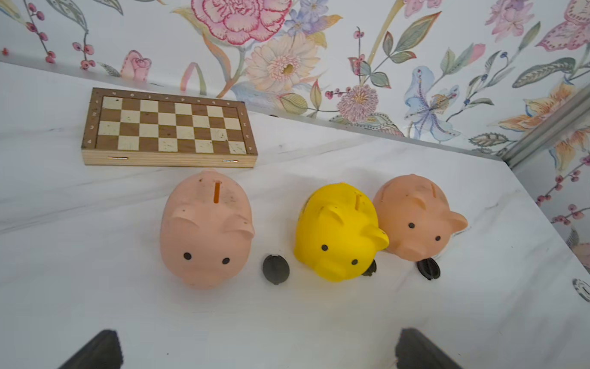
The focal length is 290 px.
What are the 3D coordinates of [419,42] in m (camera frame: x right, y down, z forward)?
(0.229, -0.249, 0.574)

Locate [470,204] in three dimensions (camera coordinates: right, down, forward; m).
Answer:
(0.339, 0.037, 0.615)

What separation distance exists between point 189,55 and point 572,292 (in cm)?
77.4

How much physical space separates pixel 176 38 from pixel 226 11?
97 millimetres

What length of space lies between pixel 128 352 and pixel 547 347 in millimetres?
562

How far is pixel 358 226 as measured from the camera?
0.332 metres

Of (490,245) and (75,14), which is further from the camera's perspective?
(490,245)

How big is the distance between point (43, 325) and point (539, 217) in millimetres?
859

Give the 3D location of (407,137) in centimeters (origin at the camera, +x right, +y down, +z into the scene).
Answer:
(26.0, -10.4, 72.3)

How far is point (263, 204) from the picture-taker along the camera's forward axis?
427 mm

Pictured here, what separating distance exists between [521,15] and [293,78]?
1.348 feet

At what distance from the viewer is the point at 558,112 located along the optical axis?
0.734 metres

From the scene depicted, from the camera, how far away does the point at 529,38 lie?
60.0cm

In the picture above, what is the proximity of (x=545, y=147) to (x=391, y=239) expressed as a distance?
608 mm

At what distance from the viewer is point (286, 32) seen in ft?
1.664

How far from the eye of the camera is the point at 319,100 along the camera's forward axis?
616mm

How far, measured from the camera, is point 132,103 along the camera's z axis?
1.331 ft

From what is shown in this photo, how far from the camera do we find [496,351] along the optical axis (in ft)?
1.402

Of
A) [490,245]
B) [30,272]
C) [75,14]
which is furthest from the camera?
[490,245]

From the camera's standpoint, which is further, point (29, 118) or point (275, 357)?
point (29, 118)

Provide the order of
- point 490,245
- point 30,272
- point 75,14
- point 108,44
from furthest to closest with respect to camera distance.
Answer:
1. point 490,245
2. point 108,44
3. point 75,14
4. point 30,272

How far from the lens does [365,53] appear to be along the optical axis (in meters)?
0.567
